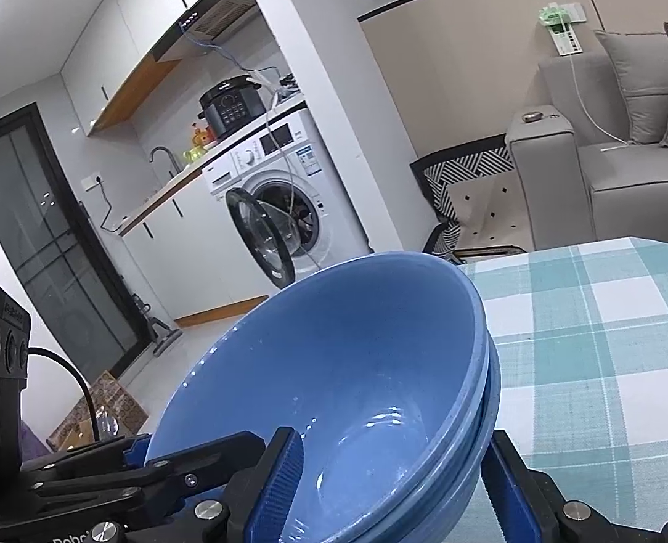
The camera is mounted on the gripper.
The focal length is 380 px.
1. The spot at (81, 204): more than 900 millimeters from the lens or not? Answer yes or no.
yes
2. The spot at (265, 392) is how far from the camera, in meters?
0.209 meters or so.
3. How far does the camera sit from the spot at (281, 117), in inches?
Somewhere near 55.6 inches.
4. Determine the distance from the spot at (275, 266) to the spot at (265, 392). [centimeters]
The distance is about 142.0 centimeters.
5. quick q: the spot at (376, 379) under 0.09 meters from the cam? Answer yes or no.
no
